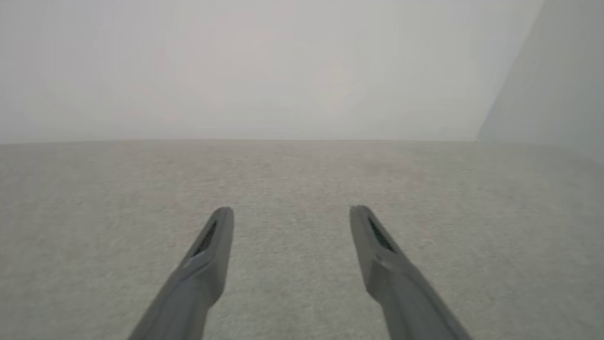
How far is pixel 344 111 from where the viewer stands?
0.587 m

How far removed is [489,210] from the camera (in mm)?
298

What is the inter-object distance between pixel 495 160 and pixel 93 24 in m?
0.579

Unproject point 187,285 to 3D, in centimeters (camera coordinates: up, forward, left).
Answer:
(-2.9, 7.3, 2.8)

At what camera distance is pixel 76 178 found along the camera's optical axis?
266mm

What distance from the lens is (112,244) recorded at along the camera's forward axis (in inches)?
8.06

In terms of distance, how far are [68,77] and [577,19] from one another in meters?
0.893

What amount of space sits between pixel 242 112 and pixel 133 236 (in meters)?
0.346

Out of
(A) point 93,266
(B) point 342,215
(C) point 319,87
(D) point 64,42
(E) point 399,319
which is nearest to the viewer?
(E) point 399,319

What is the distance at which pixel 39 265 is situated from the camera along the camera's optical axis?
18.4 cm

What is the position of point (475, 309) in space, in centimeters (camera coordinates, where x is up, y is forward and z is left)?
(-9.3, 20.0, -11.6)

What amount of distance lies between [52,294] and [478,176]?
0.411 meters

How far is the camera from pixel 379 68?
0.558 meters

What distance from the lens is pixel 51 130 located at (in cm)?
44.3

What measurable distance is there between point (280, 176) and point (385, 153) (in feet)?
0.494

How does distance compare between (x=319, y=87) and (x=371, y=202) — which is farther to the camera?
(x=319, y=87)

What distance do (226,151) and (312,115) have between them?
267mm

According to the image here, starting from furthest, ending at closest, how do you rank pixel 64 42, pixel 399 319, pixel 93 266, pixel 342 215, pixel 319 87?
pixel 319 87 > pixel 64 42 > pixel 342 215 > pixel 93 266 > pixel 399 319

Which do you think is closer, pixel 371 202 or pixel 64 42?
pixel 371 202

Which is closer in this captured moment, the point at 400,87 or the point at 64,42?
the point at 64,42

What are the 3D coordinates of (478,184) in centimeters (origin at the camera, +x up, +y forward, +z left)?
(-1.5, 34.1, -20.1)

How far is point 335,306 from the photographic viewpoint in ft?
0.610

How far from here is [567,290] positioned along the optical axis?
224 millimetres
